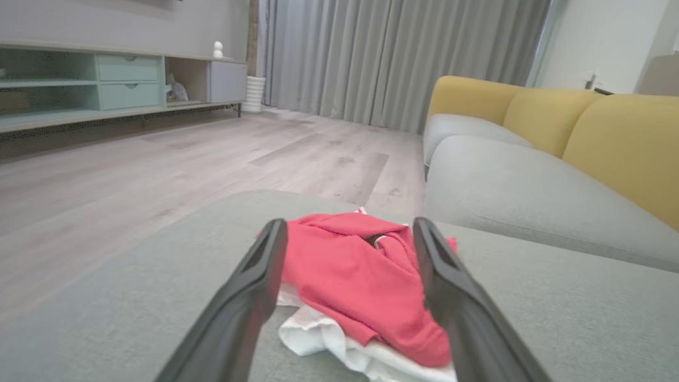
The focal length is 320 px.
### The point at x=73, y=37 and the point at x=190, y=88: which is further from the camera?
the point at x=190, y=88

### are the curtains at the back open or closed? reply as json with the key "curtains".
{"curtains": "closed"}

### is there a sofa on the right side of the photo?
yes, there's a sofa on the right.

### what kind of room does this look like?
a living room

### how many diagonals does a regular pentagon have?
a regular pentagon has five diagonals.

